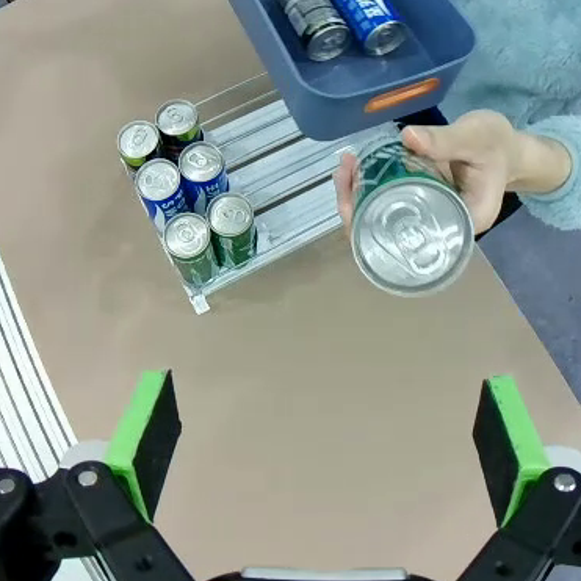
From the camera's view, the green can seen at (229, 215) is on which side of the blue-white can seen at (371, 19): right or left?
left
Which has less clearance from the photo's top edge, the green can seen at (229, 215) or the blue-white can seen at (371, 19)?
the blue-white can
